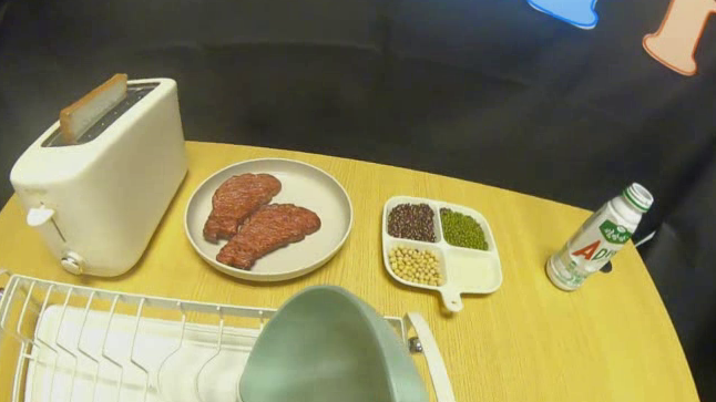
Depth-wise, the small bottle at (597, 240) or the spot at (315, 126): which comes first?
the small bottle at (597, 240)
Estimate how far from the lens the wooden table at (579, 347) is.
around 36.7 centimetres
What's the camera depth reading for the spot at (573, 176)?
around 70.1 centimetres
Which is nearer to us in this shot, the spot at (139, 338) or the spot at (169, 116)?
the spot at (139, 338)
